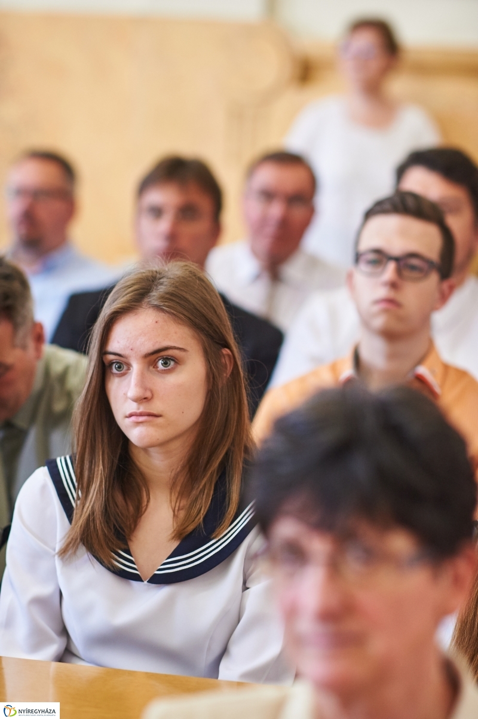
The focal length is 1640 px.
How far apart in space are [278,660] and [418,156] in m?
3.04

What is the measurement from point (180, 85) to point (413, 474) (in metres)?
9.12

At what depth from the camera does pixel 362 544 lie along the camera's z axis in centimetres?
125

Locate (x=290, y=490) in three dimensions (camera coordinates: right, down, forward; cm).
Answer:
(4, 10, 131)

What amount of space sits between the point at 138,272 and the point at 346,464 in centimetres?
160

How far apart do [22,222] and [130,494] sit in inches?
165

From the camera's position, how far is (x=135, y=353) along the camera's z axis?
2.62 metres

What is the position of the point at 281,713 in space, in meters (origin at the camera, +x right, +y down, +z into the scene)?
(0.04, 0.32, 1.46)

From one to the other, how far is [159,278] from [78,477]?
370 mm

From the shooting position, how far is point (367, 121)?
885 centimetres

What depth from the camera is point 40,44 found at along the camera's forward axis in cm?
1040

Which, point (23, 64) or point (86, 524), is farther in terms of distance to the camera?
point (23, 64)

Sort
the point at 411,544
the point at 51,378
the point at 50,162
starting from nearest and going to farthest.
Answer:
1. the point at 411,544
2. the point at 51,378
3. the point at 50,162

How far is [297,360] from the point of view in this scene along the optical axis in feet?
15.9

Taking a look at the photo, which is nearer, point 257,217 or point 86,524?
point 86,524

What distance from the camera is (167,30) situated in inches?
394

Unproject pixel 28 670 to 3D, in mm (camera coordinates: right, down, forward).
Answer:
(-268, 397, 2090)

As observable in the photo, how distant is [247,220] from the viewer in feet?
20.9

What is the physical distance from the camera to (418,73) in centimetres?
952

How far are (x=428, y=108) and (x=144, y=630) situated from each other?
7216 mm

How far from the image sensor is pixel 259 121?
9922 mm

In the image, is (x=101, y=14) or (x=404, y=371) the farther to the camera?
(x=101, y=14)

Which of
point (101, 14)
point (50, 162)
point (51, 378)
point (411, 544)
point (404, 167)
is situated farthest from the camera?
point (101, 14)
